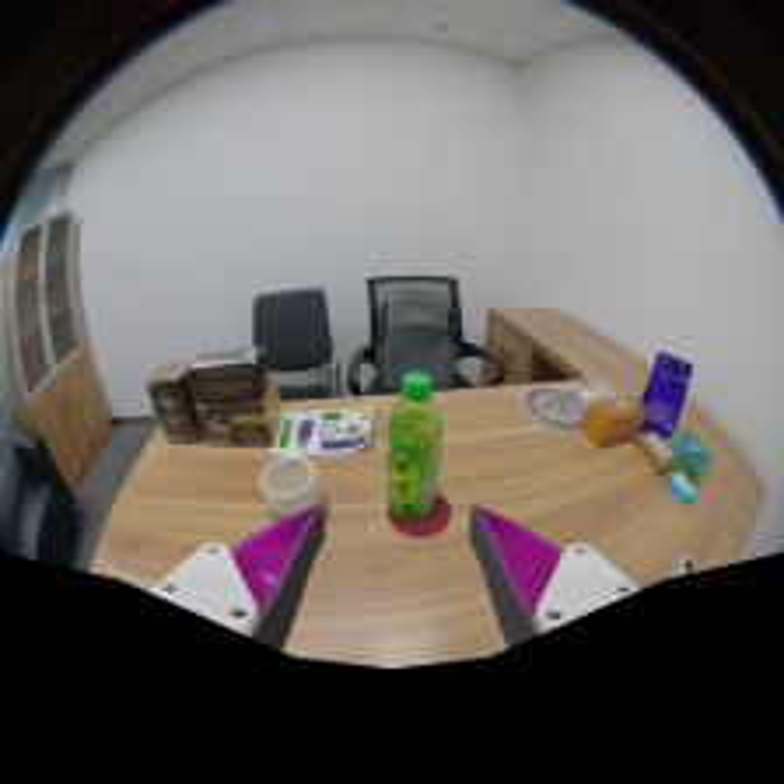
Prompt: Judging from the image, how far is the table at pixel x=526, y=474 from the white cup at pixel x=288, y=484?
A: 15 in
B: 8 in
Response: A: 15 in

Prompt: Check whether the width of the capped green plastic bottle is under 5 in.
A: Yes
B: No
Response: A: Yes

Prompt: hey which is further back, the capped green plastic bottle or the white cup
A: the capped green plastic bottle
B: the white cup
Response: B: the white cup

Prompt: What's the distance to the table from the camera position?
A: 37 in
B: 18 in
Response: B: 18 in

